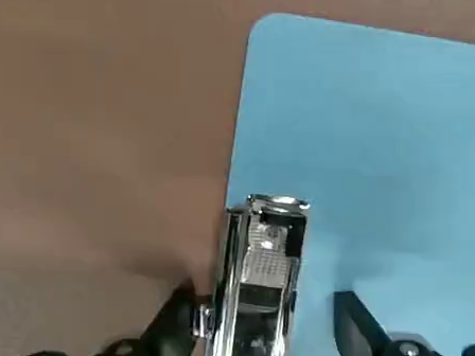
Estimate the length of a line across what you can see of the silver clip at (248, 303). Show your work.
Actual size ≈ 2.8 cm
Edge pixels: (214, 298), (293, 310)
Size in the image = √((293 - 214)² + (310 - 298)²) = 80 px
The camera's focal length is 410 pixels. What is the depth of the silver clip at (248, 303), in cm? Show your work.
Distance = focal length · actual size / size in the image = 410 · 2.8 / 80 = 14.3 cm
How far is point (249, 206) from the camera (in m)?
0.14
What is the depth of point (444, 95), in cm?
14.2
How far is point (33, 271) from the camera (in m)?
0.15
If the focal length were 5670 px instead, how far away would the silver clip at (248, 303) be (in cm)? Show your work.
Distance = focal length · actual size / size in the image = 5670 · 2.8 / 80 = 198.4 cm
